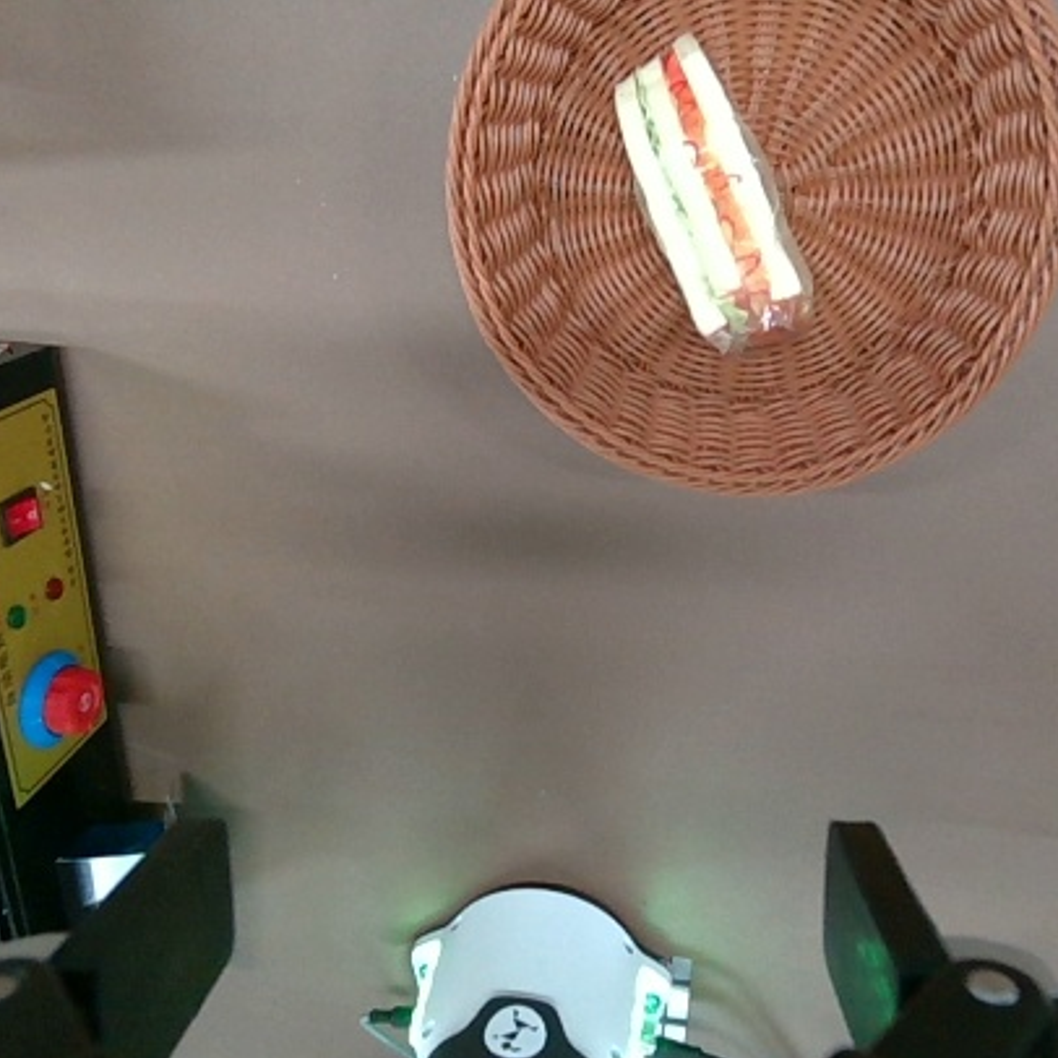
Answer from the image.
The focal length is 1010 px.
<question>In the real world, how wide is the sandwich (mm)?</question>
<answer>about 55 mm</answer>
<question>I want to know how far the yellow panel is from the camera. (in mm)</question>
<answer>about 583 mm</answer>
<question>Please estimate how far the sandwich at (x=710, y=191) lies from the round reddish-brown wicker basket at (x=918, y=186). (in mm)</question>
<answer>about 129 mm</answer>
